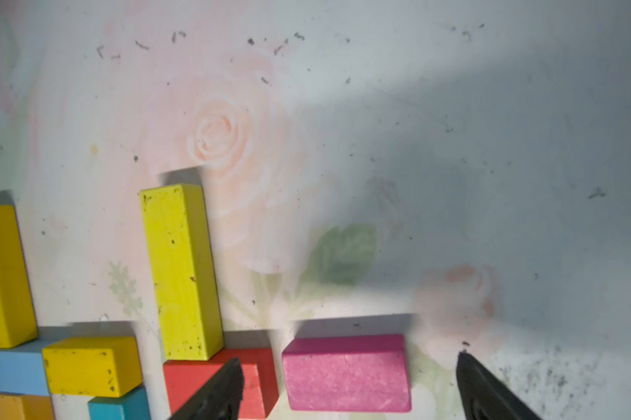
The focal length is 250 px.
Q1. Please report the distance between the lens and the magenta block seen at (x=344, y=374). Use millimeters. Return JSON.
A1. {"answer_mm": 115}

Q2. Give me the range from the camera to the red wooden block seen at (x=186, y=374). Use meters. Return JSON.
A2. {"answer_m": 0.136}

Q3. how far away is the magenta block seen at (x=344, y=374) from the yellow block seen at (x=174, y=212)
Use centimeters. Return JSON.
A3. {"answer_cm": 11.6}

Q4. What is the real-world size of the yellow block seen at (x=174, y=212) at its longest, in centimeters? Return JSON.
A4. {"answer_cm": 8.9}

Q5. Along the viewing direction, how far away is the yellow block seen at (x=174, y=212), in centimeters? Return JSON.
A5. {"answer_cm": 12.9}

